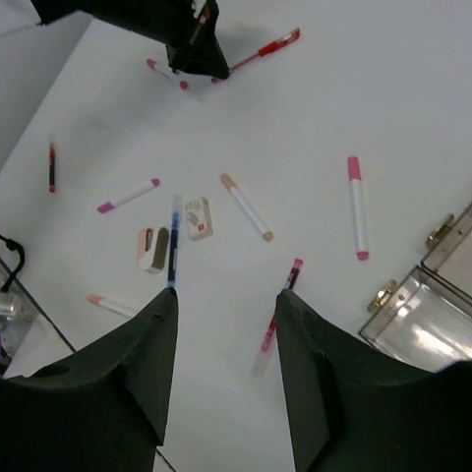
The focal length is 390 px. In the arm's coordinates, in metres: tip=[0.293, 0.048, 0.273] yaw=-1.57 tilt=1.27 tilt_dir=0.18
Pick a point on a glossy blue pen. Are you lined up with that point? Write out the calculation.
Glossy blue pen: at (178, 201)
Spot straight below the gripper: (369, 351)
Gap right in the picture ≈ -0.242 m
Gap up in the picture ≈ 0.224 m
Picture right, in the arm's axes = (cos(yaw), sin(yaw)) = (cos(-1.57), sin(-1.57)) = (0.001, -1.000)
Picture up, in the arm's axes = (-sin(yaw), cos(yaw)) = (1.000, 0.001)
Move = gap right × picture right + gap up × picture up = -0.242 × (0.001, -1.000) + 0.224 × (1.000, 0.001) = (0.224, 0.242) m
Target = tip + move = (0.293, 0.048) + (0.224, 0.242) = (0.517, 0.290) m
Length of the move = √(0.224² + 0.242²) = 0.330 m
Lined up (within 0.02 m)? 0.330 ≥ 0.02, so no
